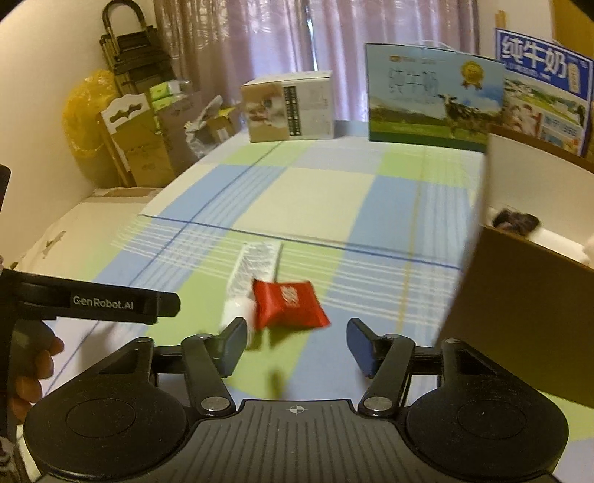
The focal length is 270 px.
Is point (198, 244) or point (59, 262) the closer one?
point (198, 244)

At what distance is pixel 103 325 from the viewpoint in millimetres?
239

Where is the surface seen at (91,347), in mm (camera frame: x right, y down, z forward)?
(-210, 93, 218)

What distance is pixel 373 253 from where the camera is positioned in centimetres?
27.6

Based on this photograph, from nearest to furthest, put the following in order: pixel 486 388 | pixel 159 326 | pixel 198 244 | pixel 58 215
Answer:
pixel 486 388, pixel 159 326, pixel 198 244, pixel 58 215

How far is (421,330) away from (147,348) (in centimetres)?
19.7

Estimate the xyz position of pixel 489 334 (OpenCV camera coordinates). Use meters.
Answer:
(0.125, 0.050, 0.144)

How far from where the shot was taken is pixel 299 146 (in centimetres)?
51.0

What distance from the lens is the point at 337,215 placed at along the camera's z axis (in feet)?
1.084

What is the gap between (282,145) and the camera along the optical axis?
52.4cm

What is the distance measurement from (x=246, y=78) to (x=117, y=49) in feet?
2.836

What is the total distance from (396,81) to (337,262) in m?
0.370

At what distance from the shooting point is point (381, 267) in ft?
0.856

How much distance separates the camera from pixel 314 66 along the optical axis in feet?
3.942

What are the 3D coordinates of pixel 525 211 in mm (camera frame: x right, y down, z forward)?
(301, -59, 271)

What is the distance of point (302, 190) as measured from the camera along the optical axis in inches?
15.04

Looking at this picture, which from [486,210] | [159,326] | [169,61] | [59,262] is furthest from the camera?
[169,61]

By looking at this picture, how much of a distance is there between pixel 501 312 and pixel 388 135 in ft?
1.455

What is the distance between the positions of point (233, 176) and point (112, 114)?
1.129 m

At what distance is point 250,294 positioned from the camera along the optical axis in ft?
0.732

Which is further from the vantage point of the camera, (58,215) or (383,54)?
(58,215)

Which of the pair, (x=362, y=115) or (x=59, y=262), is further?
(x=362, y=115)

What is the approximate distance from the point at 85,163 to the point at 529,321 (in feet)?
5.797
